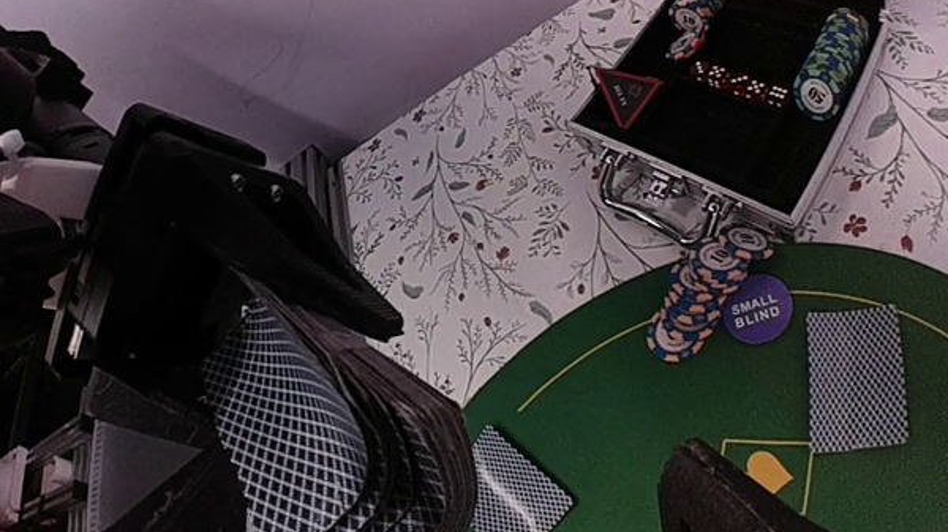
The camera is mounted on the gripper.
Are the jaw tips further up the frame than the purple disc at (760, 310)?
No.
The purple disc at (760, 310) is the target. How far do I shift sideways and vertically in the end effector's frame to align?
The in-plane displacement from the gripper axis to the purple disc at (760, 310) amounts to 19.6 cm to the right and 9.7 cm down.
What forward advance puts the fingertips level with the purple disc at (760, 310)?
Looks like 17.3 cm.
